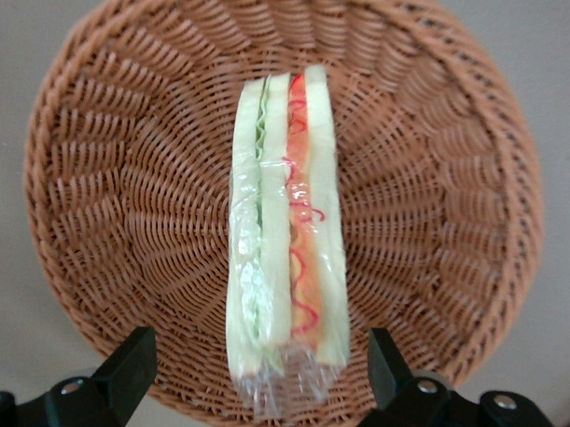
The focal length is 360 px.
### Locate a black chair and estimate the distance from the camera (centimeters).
can't see any black chair

### Give a pixel on a sandwich, and its distance along the optical axis in centimeters.
(x=285, y=222), 15 cm

### basket visible? Write 1 for yes and 0 for no.
1

### Pixel (x=20, y=226) is how far from the camera? No need to be exact.
28 cm

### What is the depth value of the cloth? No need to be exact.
not in view

